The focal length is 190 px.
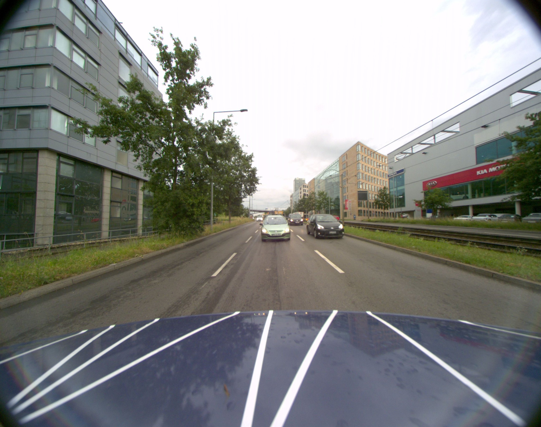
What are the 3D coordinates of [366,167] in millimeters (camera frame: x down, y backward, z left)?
(-18211, -72295, -36244)

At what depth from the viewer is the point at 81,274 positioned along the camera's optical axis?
16.9 ft

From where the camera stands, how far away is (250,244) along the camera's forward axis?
10.6 meters

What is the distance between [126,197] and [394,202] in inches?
1837

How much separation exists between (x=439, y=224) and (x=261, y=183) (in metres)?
25.7

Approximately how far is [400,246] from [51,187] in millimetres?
24625

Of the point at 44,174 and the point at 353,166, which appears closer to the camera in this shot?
the point at 44,174

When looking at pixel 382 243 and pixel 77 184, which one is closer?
pixel 382 243

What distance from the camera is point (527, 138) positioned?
56.9 ft

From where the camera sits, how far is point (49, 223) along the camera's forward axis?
15.3 metres

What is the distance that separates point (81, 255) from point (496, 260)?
1387 cm

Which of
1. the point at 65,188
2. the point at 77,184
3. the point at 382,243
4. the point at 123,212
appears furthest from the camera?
the point at 123,212

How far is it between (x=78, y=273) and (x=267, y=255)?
5696 millimetres

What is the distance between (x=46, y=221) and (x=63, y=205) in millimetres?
2095

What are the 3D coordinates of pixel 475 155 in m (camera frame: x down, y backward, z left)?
(-10.11, -31.94, -34.33)

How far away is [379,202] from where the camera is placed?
41.0 meters

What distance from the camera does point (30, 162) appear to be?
17641 mm

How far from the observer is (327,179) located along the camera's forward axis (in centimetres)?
2960

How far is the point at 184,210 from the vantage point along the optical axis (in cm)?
1133

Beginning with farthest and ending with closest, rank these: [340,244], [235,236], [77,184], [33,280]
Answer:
[77,184], [235,236], [340,244], [33,280]

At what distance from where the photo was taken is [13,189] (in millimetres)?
15309

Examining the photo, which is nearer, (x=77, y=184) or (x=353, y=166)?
(x=77, y=184)

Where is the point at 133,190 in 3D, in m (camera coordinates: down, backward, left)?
(-3.26, -24.26, 17.61)
